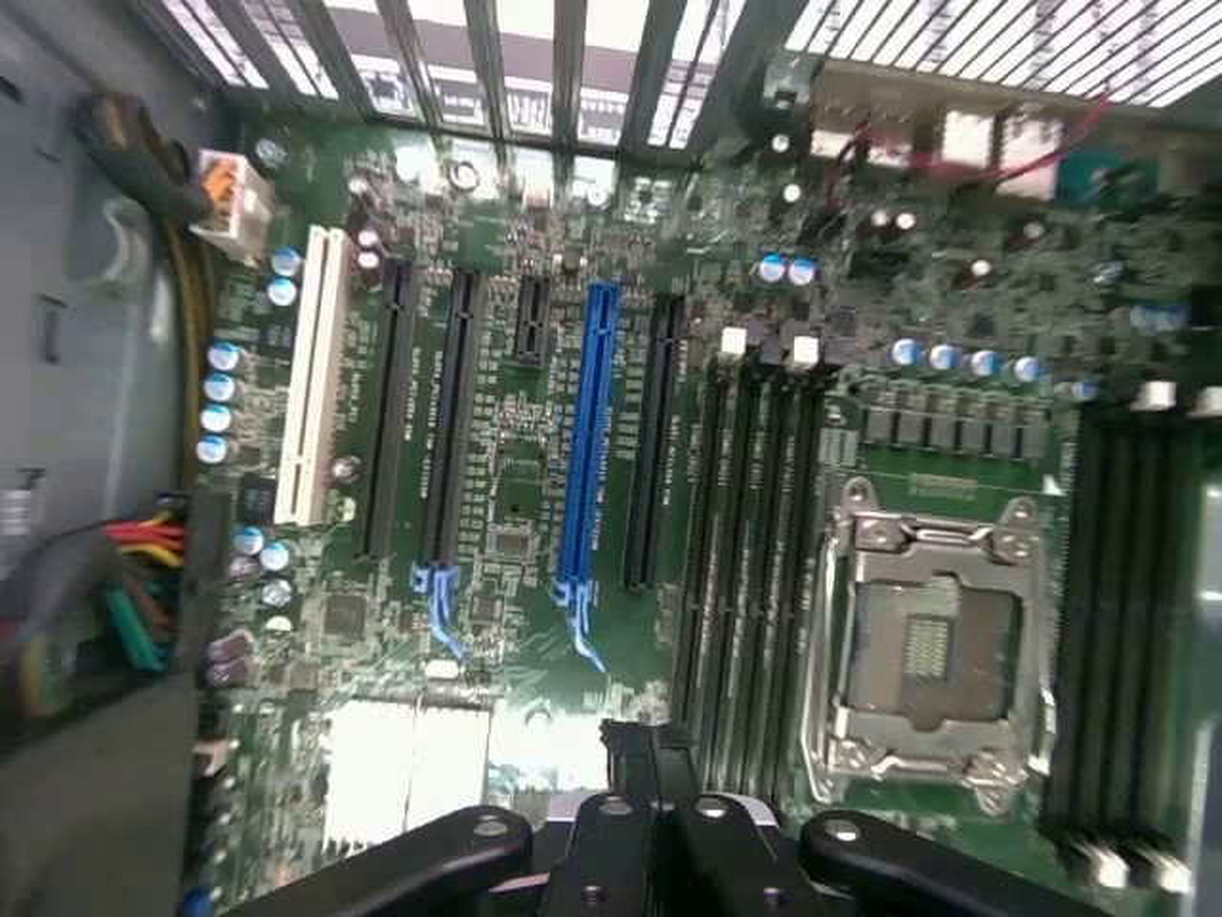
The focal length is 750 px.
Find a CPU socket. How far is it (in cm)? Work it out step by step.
Location: (927, 667)
Edges: (922, 779), (940, 518)
Span in pixels = √((940 - 922)² + (779 - 518)²) = 262 px
Actual span ≈ 8.3 cm
Distance = focal length · actual span / span in pixels = 750 · 8.3 / 262 = 23.8 cm
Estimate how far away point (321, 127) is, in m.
0.23
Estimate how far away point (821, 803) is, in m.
0.24
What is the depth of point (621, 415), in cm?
23.4
